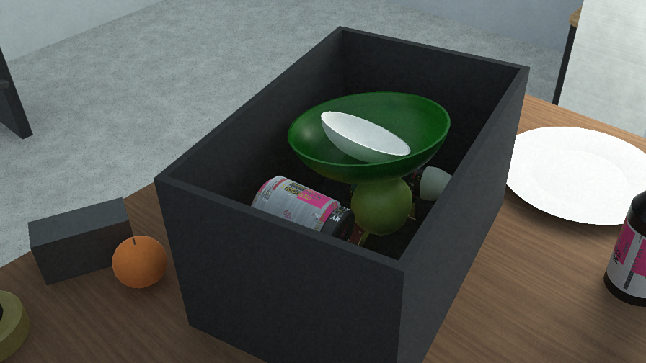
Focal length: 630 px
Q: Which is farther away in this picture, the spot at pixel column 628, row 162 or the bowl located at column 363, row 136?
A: The spot at pixel column 628, row 162.
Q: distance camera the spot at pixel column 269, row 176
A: 30.8 inches.
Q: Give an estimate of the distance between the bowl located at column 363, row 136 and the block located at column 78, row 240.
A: 14.7 inches.
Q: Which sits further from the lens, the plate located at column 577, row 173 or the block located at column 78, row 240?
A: The plate.
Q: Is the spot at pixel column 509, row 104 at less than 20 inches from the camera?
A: No.
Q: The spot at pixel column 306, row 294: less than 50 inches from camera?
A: Yes.
